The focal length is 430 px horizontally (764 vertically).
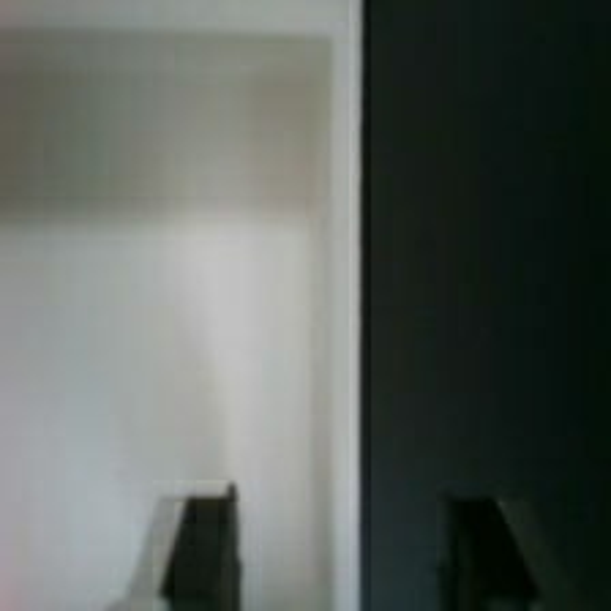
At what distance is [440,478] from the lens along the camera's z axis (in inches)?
7.81

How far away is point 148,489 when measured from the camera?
0.181 m

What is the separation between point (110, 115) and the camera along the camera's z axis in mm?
167

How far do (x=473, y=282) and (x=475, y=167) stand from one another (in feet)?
0.093

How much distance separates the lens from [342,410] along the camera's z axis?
18.9cm

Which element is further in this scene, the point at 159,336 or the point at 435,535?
the point at 435,535

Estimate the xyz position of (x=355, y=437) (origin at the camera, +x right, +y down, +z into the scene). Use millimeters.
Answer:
(20, 34, 191)

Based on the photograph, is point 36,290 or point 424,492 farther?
point 424,492

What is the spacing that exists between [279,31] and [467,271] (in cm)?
10.0

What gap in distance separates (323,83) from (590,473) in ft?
0.548

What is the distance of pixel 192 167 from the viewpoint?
17.3cm

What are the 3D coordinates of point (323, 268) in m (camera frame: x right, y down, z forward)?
(0.006, -0.008, 0.183)

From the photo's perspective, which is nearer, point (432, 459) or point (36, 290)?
point (36, 290)

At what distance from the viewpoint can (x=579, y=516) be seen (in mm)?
212

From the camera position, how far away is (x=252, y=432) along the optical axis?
0.184 metres

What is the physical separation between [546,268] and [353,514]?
0.109 metres

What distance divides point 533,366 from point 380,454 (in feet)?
0.249

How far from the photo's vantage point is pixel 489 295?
19.5 cm

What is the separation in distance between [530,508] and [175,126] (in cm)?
18.8

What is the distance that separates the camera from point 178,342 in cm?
17.8

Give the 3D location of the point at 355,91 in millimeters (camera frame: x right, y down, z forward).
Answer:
(19, -49, 179)
